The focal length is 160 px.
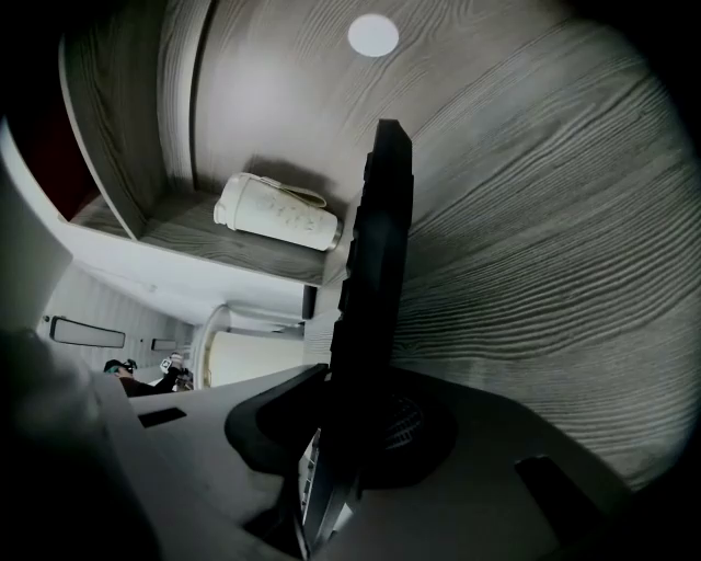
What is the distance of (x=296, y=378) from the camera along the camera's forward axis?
7.7 centimetres

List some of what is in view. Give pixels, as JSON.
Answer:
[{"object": "keyboard", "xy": [378, 242]}]
